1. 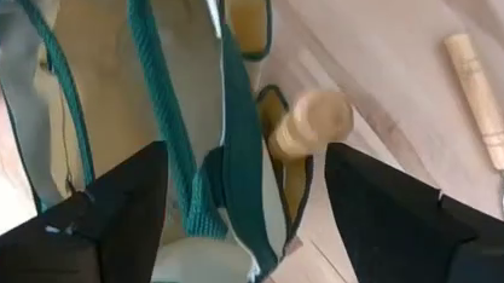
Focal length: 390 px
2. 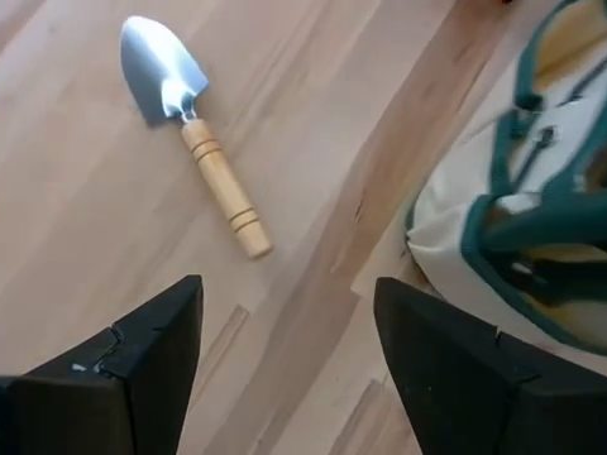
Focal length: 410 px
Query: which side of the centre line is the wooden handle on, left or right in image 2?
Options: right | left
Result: left
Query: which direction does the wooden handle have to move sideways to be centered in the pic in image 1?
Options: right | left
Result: left
